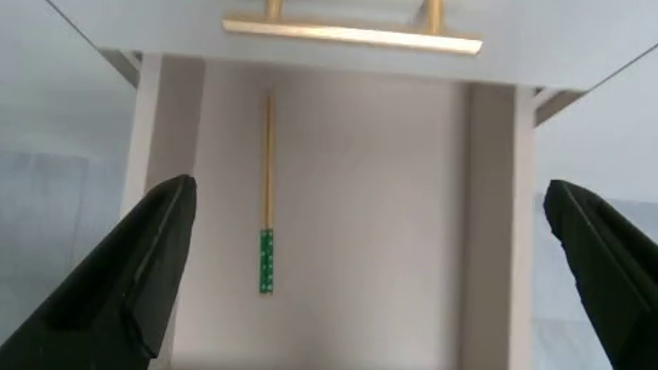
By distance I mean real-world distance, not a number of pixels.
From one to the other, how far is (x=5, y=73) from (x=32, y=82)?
0.022 metres

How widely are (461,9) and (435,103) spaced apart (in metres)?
0.274

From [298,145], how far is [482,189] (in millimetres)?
217

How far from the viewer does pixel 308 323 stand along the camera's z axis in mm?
525

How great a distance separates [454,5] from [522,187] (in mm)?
201

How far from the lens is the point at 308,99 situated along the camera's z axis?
1.872 feet

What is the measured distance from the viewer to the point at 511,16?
1.031ft

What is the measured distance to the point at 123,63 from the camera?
1.371 ft

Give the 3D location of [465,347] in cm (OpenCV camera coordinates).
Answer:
(15.2, 18.2, 51.3)

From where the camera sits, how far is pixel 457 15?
0.316 m

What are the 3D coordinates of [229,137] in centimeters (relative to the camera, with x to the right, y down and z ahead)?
(-11.6, -5.4, 54.9)

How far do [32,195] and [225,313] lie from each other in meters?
0.615

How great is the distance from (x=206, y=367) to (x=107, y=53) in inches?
13.26

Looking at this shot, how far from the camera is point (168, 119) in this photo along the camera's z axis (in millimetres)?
443

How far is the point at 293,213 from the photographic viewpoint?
546 mm

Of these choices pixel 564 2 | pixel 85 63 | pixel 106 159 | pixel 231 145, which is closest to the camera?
pixel 564 2

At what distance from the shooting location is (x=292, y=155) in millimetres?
557

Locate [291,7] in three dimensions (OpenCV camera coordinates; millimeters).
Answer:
(-25, -115, 310)

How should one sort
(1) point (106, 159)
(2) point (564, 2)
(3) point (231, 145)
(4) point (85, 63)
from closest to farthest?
1. (2) point (564, 2)
2. (4) point (85, 63)
3. (3) point (231, 145)
4. (1) point (106, 159)

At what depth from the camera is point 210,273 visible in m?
0.527

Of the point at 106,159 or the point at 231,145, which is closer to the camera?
the point at 231,145

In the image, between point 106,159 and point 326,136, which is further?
point 106,159
